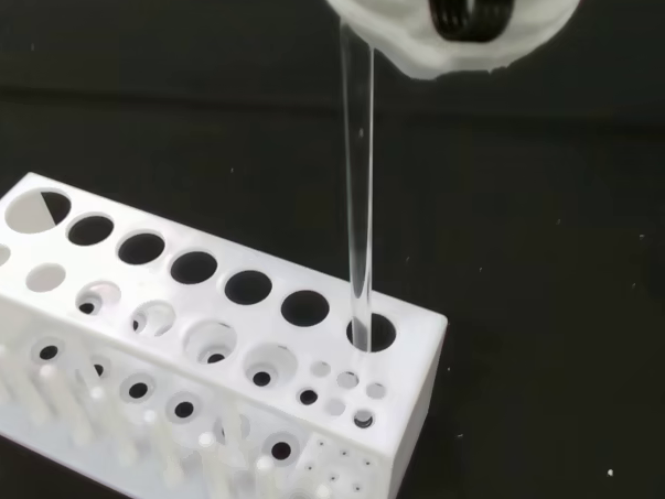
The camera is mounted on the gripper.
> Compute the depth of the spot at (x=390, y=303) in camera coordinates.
0.297 metres
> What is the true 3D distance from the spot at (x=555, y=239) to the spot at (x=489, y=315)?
0.081 metres
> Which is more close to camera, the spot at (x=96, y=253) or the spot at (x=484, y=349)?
The spot at (x=96, y=253)
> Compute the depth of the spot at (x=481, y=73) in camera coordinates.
0.562 metres
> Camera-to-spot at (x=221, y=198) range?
0.466 metres
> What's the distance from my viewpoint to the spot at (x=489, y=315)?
0.407 metres
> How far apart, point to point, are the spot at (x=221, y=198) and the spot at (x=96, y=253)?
0.158 metres
